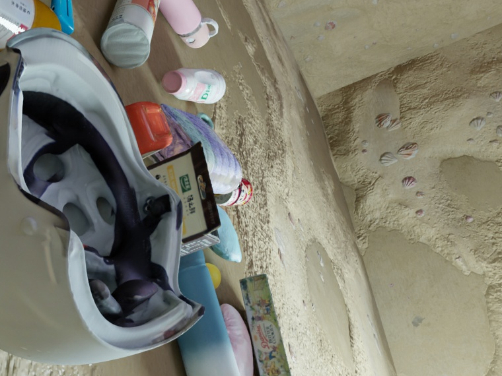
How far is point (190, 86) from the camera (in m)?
1.09
